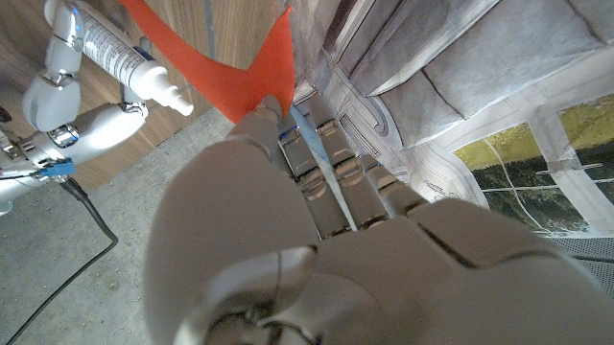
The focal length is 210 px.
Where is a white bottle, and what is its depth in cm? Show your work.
Pixel: (129, 63)
Edge pixels: (115, 77), (139, 47)
Span in pixels = sqrt((139 - 115)^2 + (77 - 47)^2) = 38 px
True span ≈ 3.9 cm
Distance = focal length * true span / span in pixels = 210 * 3.9 / 38 = 21.6 cm
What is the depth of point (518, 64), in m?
0.362
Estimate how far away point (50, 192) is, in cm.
65.9
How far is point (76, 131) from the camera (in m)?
0.250
